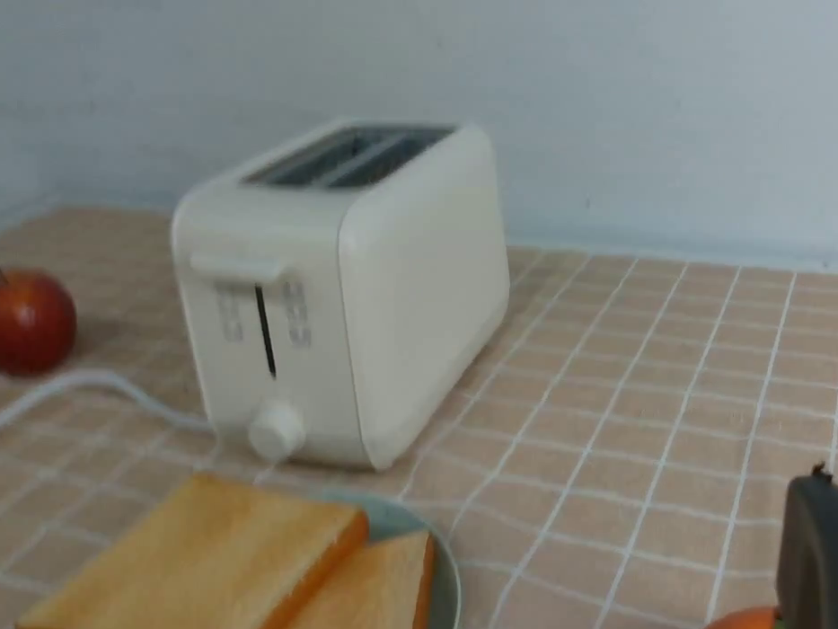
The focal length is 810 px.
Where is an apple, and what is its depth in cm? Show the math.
Location: (18, 318)
Opposite edges: (11, 375), (21, 269)
Size in the image = √((21 - 11)² + (375 - 269)²) = 106 px
Physical size ≈ 8.4 cm
Depth = focal length · physical size / size in the image = 810 · 8.4 / 106 = 64.2 cm
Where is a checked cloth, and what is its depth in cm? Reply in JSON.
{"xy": [653, 405], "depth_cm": 55.7}
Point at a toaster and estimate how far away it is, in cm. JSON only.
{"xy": [339, 297], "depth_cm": 43.4}
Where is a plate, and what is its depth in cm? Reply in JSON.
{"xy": [437, 574], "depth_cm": 40.7}
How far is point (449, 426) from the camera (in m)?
0.555
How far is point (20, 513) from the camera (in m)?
0.508
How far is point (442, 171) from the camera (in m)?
0.516
